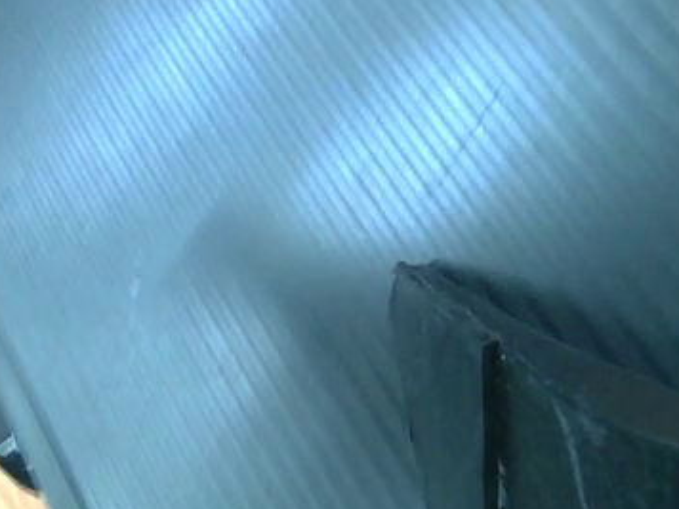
Input: Where along the depth axis is the spot at pixel (420, 382), counting from the camera (inches)? Tell me briefly.
Output: Depth: 5.3 in.
Input: Depth check: which is nearer the camera, the spot at pixel (96, 31) or the spot at pixel (597, 285)? Answer in a sentence.
Output: I'd say the spot at pixel (597, 285).
Input: In this picture, how far from the camera is the spot at pixel (370, 145) (inches)? Tell me briefly.
Output: 6.1 in.
Input: From the camera, how far is the spot at pixel (248, 321) (inches)? Answer in a sentence.
Output: I'd estimate 6.6 in.
Input: How far apart, point to point, are the spot at pixel (420, 382) and the spot at pixel (342, 323) (inches)? Answer in a sentence.
Output: My estimate is 1.1 in.
Input: So how far is the spot at pixel (96, 31) from the spot at pixel (248, 321) (inches)? Tell me briefly.
Output: Looks like 3.0 in.
Input: Depth of the spot at pixel (243, 408) from the viewer (inches)? Answer in a sentence.
Output: The spot at pixel (243, 408) sits about 6.7 in away.
Input: What's the distance from my viewpoint to the spot at pixel (342, 323) (inches)? Answer in a sentence.
Output: I'd say 6.3 in.
